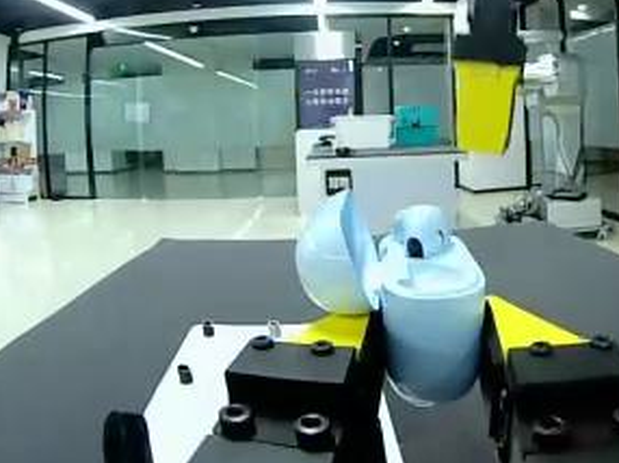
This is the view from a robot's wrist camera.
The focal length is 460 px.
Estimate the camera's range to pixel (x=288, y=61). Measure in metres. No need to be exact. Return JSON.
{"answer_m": 4.7}

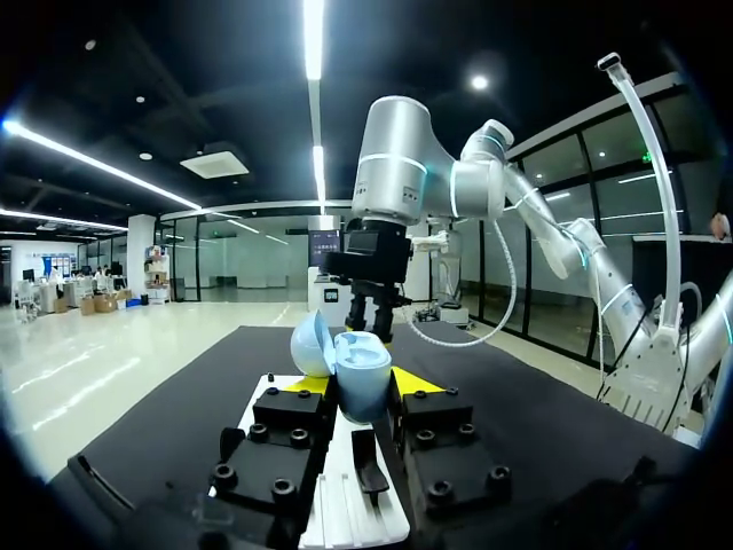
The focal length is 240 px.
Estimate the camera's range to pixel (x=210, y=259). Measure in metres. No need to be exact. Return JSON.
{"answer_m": 4.5}

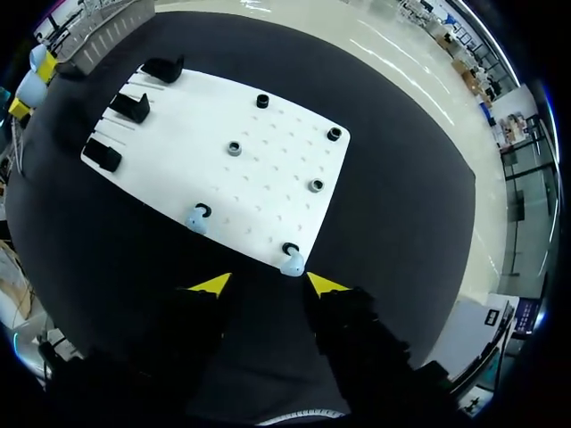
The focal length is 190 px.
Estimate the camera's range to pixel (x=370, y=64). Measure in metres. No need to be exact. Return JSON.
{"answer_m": 0.2}

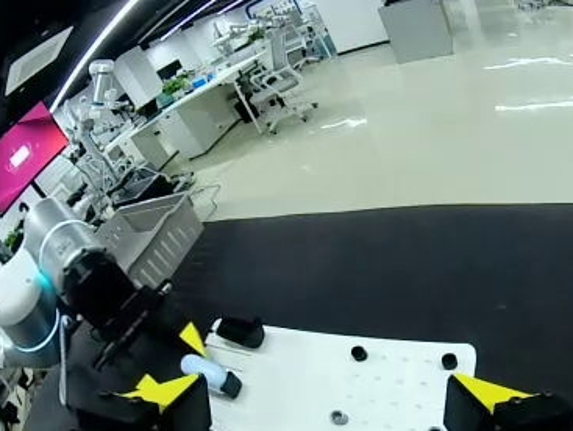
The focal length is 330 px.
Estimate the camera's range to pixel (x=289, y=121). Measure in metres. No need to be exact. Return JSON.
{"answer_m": 3.4}

